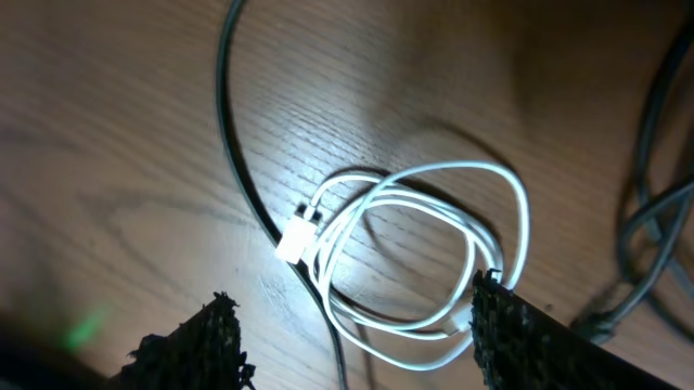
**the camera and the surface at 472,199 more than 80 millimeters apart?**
yes

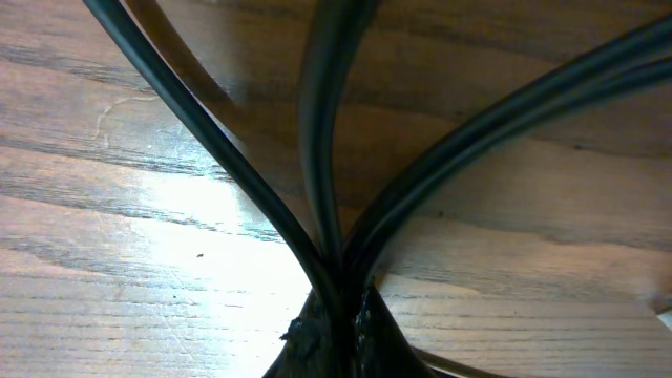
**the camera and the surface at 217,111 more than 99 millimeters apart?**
no

